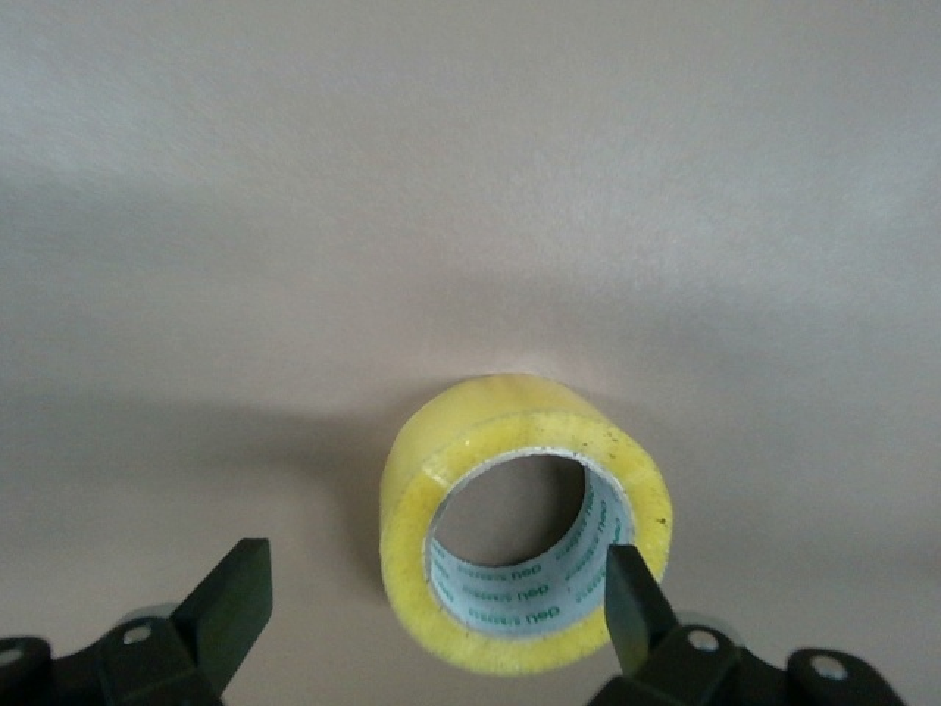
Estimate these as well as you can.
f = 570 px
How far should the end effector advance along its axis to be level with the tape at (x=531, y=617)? 6.2 cm.
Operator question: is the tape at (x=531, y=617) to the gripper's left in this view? No.
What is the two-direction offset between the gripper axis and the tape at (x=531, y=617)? Right by 3.3 cm, down by 4.8 cm.
